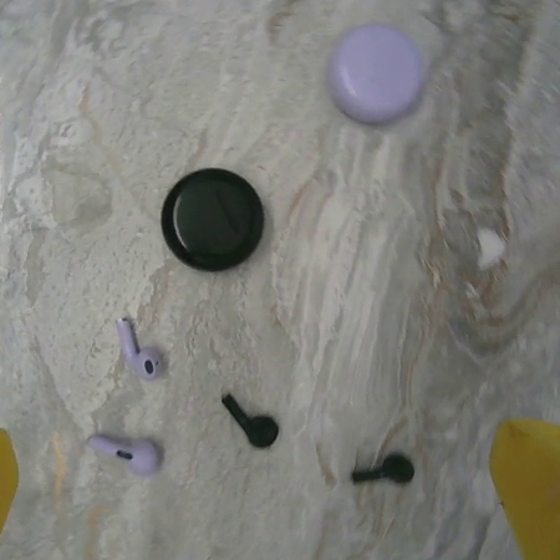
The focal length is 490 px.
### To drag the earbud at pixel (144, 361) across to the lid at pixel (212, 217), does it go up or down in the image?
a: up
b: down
a

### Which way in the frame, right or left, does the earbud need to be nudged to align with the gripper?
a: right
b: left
a

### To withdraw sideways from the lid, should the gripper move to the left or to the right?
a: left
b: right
b

